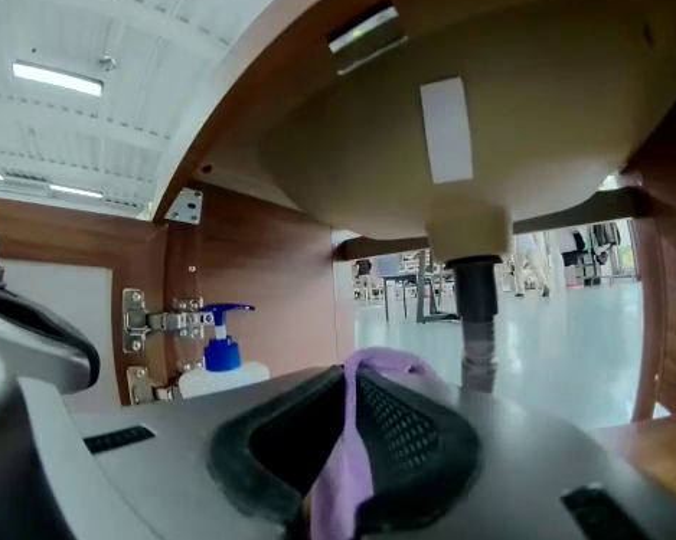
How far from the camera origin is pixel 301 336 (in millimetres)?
377

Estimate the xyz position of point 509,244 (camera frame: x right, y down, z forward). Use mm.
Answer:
(152, -22, 159)

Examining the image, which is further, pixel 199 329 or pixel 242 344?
pixel 242 344

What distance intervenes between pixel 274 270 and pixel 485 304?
0.980 feet

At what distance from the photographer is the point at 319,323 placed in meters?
0.414

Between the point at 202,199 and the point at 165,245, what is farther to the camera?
the point at 202,199

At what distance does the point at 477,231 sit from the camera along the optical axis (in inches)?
6.38

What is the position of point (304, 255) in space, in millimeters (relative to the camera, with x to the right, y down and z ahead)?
(-63, -27, 407)

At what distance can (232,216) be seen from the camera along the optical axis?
298 mm

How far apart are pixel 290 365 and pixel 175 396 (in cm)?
18.9

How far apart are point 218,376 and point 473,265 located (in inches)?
9.27

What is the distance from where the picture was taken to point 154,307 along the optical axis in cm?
19.6

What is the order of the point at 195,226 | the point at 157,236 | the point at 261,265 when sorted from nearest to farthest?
the point at 157,236, the point at 195,226, the point at 261,265

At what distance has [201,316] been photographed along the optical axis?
236mm

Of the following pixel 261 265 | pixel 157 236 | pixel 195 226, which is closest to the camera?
pixel 157 236

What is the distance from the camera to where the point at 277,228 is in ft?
1.186

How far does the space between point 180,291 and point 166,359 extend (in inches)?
3.12

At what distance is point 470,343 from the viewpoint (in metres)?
0.172

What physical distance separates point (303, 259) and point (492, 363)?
1.089 feet

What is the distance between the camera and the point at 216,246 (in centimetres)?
27.6

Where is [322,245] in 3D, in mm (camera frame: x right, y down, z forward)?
(-33, -51, 446)

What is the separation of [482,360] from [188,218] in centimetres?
36.1

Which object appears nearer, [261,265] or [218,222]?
[218,222]
